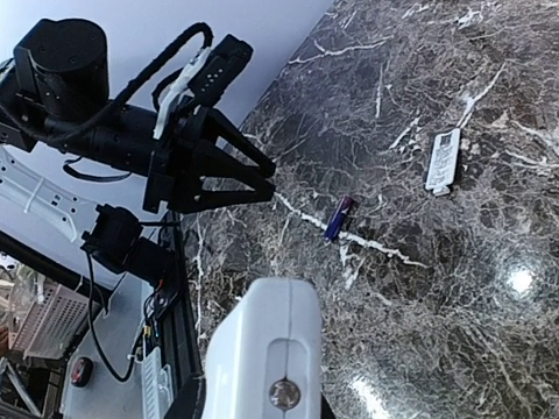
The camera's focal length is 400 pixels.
- ok so the surface at (x=517, y=144) and the surface at (x=443, y=70), which one is further away from the camera in this shot
- the surface at (x=443, y=70)
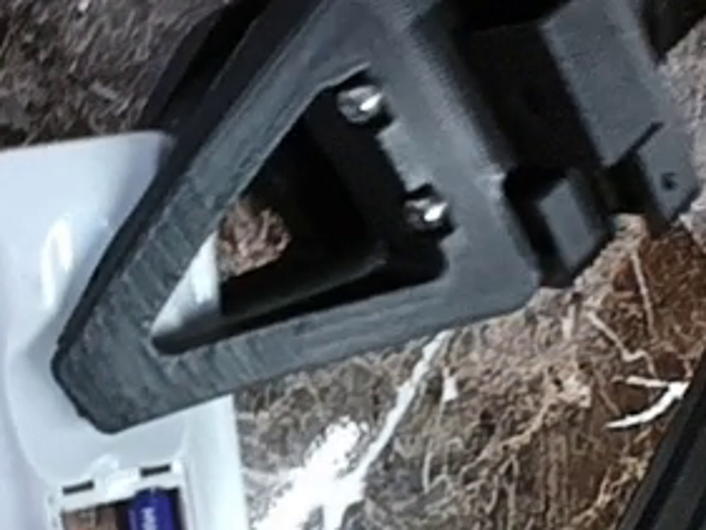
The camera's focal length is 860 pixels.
- ok so the surface at (x=149, y=31) and the surface at (x=523, y=59), which one is further away from the camera in this shot
- the surface at (x=149, y=31)
